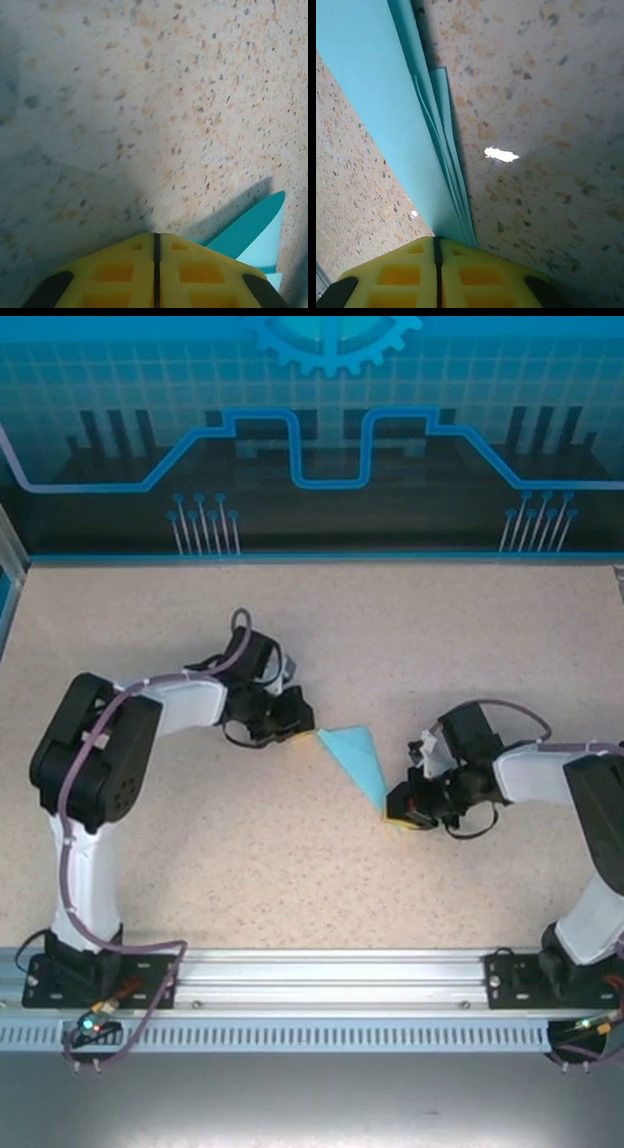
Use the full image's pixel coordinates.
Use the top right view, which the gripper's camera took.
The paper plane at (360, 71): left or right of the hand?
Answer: left
